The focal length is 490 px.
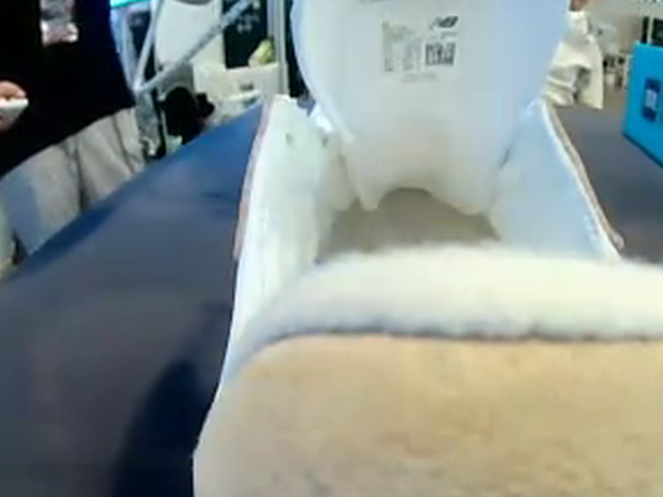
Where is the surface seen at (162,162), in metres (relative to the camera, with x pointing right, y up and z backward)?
(-0.236, 0.125, -0.636)

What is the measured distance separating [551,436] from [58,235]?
52.1 centimetres

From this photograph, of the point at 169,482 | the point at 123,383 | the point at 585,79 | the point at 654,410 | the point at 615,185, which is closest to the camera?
the point at 654,410

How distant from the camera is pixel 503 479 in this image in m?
0.040

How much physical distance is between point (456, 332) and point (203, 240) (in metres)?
0.334

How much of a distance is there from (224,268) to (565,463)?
29.2cm

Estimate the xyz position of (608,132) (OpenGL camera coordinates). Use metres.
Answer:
(0.379, 0.187, -0.604)

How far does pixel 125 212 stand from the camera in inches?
18.46

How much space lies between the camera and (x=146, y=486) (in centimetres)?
16.2

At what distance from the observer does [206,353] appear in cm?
23.4

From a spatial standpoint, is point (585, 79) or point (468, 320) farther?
point (585, 79)

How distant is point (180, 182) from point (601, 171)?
0.446 metres

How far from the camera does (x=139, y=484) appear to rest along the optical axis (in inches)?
6.43

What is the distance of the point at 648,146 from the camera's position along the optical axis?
1.642 feet

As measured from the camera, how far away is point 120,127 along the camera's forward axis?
0.885 m

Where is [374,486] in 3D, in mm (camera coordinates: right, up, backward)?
(3, -23, -44)

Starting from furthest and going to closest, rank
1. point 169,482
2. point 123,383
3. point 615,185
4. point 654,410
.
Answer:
point 615,185 > point 123,383 > point 169,482 > point 654,410

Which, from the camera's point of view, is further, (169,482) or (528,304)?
(169,482)

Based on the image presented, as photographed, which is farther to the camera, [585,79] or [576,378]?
[585,79]

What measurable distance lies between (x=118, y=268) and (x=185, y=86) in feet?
12.239

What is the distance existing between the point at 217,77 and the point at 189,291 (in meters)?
4.666

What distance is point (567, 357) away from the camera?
0.045m

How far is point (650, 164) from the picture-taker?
1.507 feet
